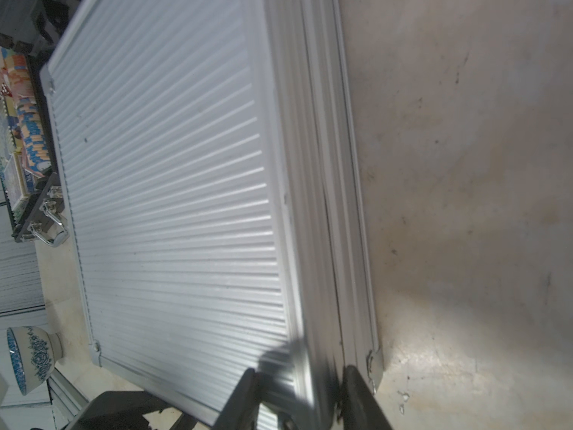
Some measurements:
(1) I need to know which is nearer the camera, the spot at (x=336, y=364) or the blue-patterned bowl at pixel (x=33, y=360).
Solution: The spot at (x=336, y=364).
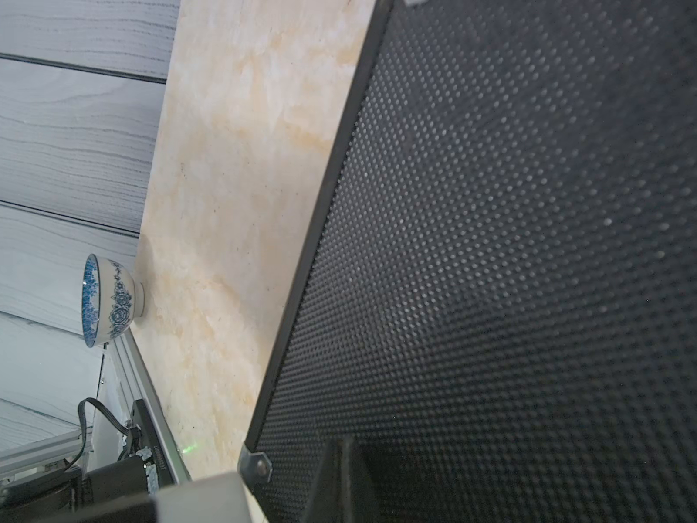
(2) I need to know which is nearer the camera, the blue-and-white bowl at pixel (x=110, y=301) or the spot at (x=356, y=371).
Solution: The spot at (x=356, y=371).
